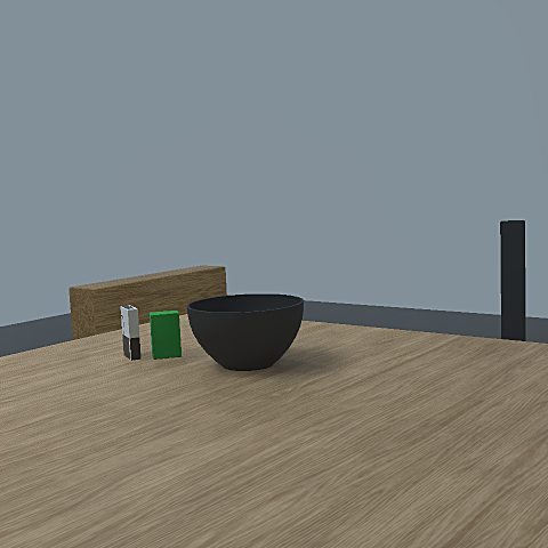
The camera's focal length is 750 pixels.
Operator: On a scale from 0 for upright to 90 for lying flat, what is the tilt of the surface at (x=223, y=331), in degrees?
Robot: 14 degrees
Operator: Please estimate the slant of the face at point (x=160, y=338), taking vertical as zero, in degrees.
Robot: 0 degrees
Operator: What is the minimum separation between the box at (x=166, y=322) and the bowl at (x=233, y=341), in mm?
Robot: 38 mm
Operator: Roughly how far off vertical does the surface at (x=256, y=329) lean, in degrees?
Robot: 13 degrees
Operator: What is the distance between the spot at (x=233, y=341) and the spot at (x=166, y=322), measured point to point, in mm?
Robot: 157 mm
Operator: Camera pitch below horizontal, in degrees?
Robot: 7 degrees
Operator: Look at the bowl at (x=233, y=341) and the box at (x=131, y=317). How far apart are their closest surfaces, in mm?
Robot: 85 mm
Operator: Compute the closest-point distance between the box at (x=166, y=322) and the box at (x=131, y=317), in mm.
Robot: 16 mm
